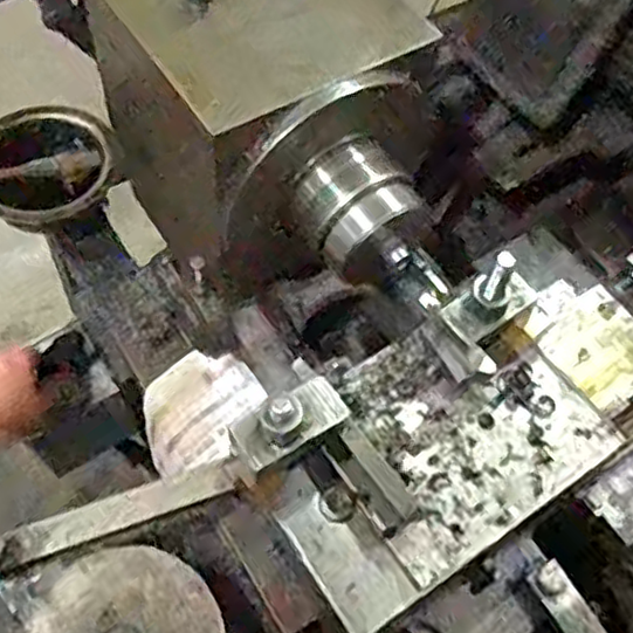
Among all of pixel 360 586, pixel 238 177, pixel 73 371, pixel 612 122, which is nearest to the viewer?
pixel 360 586

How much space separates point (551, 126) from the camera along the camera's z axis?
2.037 ft

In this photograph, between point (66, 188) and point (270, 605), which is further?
point (66, 188)

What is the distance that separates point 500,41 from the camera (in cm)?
59.4

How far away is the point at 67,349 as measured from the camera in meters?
0.68

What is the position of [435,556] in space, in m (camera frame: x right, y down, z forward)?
(0.056, 0.112, 0.391)

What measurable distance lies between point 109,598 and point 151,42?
0.990 ft

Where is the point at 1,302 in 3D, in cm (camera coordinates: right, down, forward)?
(-61.0, -2.9, 150.0)

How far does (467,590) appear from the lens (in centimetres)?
43.9

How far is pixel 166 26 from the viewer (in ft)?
1.44

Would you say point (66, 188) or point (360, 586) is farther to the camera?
point (66, 188)

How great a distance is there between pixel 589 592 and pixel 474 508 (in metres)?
0.13

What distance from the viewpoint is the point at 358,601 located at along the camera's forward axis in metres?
0.38

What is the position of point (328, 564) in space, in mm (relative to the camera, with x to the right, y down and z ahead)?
(5, 116, 389)

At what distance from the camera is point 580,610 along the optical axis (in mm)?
433

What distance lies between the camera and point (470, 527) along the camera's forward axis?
1.322ft

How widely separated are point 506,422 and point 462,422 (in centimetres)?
2.3

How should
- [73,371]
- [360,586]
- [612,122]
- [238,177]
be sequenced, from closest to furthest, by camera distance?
1. [360,586]
2. [238,177]
3. [612,122]
4. [73,371]

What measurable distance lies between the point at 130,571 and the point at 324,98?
26.5cm

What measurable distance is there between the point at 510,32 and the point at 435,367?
0.979 feet

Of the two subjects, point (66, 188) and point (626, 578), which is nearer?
point (626, 578)

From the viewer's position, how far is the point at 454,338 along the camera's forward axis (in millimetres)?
435

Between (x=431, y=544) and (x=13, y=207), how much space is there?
473mm
